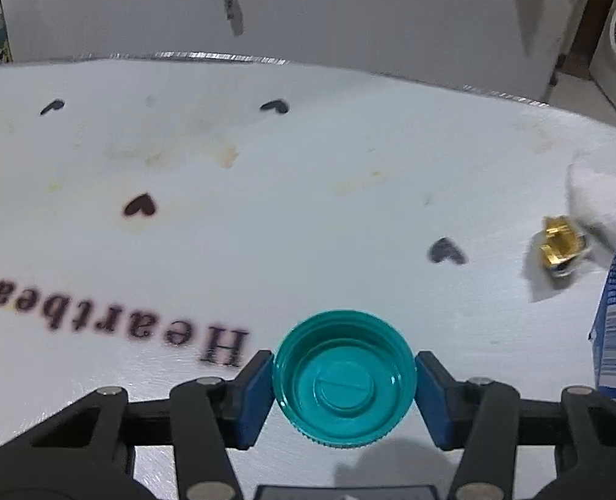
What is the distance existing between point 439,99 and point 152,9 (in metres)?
0.58

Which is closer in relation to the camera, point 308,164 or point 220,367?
point 220,367

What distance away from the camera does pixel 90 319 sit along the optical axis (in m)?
0.27

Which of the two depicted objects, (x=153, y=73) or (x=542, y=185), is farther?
(x=153, y=73)

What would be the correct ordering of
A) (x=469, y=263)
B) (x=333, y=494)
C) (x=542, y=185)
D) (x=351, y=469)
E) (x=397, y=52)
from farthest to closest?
(x=397, y=52) > (x=542, y=185) > (x=469, y=263) > (x=351, y=469) > (x=333, y=494)

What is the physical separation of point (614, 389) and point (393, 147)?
283 mm

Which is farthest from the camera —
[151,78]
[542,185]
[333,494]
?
[151,78]

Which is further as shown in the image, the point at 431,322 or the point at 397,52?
the point at 397,52

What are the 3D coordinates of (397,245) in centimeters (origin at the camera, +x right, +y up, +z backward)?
(6.2, 0.3, -31.6)

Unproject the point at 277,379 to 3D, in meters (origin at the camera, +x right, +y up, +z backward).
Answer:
(-0.009, -0.038, -0.131)

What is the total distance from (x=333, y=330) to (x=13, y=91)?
21.53 inches

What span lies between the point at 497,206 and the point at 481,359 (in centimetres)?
14.5

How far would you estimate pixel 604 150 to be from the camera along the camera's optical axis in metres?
0.41

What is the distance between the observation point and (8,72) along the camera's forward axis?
0.50 metres

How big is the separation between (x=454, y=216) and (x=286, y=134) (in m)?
0.16

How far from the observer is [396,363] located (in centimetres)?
13.4

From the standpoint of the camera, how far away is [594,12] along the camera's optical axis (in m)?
2.15

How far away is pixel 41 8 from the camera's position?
2.372 feet

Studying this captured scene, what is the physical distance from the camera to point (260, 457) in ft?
0.72

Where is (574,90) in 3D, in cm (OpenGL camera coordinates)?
(144.2, 88.8, -207.5)

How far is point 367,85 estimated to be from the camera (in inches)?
18.11

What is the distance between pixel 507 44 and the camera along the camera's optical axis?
67.0cm

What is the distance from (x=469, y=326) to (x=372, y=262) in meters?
0.08
